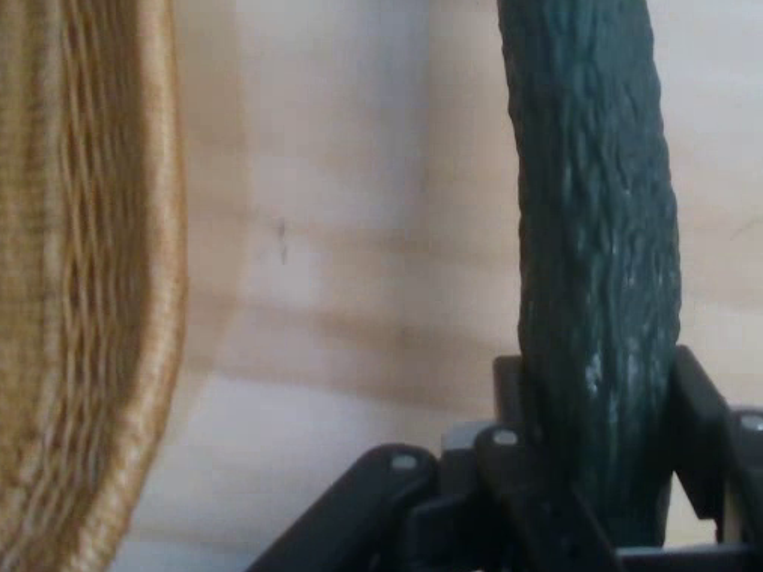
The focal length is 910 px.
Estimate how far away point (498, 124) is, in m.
0.305
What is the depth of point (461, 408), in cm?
27.4
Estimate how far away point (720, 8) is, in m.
0.325
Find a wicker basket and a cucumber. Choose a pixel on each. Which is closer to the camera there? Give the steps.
Wicker basket: at (65, 222), depth ≈ 27.5 cm
Cucumber: at (598, 203), depth ≈ 16.0 cm
Compare the depths: 16.0 < 27.5
Closer: cucumber
